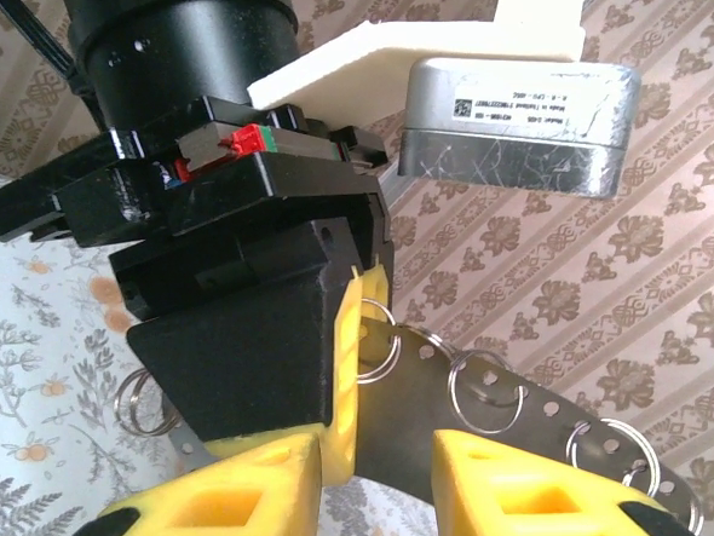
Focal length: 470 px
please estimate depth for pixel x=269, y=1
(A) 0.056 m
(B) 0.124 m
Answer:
B
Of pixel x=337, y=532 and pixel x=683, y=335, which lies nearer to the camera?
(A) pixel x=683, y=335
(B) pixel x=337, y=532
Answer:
B
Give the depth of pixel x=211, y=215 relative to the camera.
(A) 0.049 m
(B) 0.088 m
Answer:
B
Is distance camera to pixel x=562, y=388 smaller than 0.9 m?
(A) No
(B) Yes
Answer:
B
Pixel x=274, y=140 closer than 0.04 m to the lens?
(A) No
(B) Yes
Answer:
A
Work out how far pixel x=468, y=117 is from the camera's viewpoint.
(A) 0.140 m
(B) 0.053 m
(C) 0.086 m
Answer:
C
